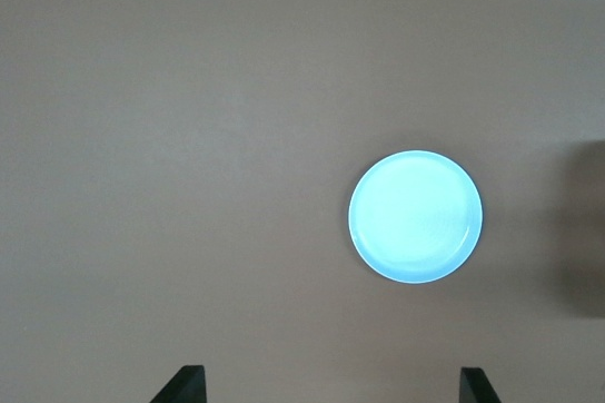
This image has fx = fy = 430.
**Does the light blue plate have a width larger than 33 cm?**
No

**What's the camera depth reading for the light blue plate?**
Roughly 61 cm from the viewpoint.

